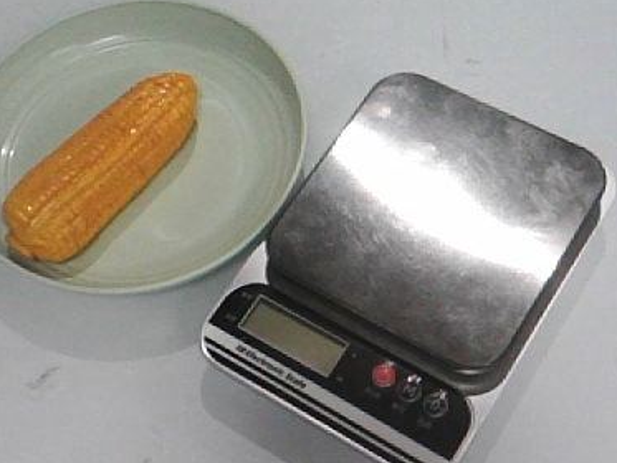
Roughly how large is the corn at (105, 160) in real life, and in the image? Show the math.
Real size ~ 13.4 cm
Edge pixels: (16, 250), (189, 77)
Size in pixels = sqrt((189 - 16)**2 + (250 - 77)**2) = 245 px
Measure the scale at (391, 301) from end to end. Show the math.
Real size ~ 19.5 cm
Edge pixels: (314, 424), (497, 111)
Size in pixels = sqrt((497 - 314)**2 + (424 - 111)**2) = 363 px
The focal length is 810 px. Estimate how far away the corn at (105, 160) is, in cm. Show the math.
Distance = focal length * real size / size in pixels = 810 * 13.4 / 245 = 44.3 cm
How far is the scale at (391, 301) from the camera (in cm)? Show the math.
Distance = focal length * real size / size in pixels = 810 * 19.5 / 363 = 43.5 cm
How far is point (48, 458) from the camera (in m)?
0.414
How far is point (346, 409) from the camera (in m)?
0.390
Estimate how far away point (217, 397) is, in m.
0.422
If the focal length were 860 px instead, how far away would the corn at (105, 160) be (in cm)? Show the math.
Distance = focal length * real size / size in pixels = 860 * 13.4 / 245 = 47.0 cm
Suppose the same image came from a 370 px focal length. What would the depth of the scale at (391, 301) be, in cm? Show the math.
Distance = focal length * real size / size in pixels = 370 * 19.5 / 363 = 19.9 cm
